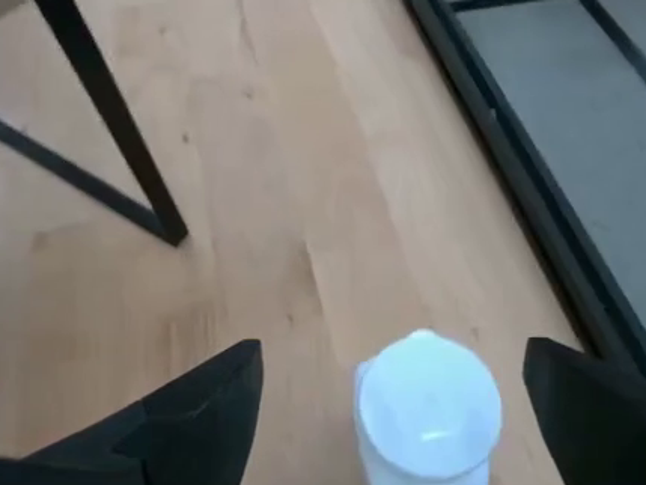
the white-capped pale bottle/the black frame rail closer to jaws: the white-capped pale bottle
